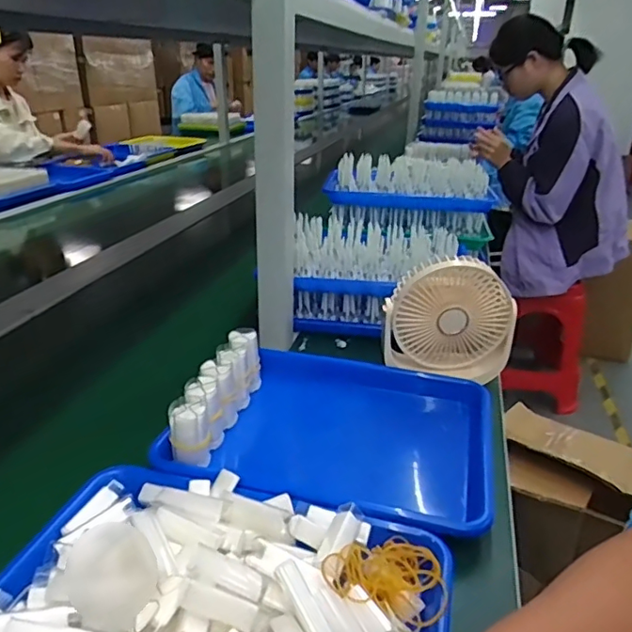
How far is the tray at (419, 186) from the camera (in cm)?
105.1
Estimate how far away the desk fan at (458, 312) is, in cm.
68.4
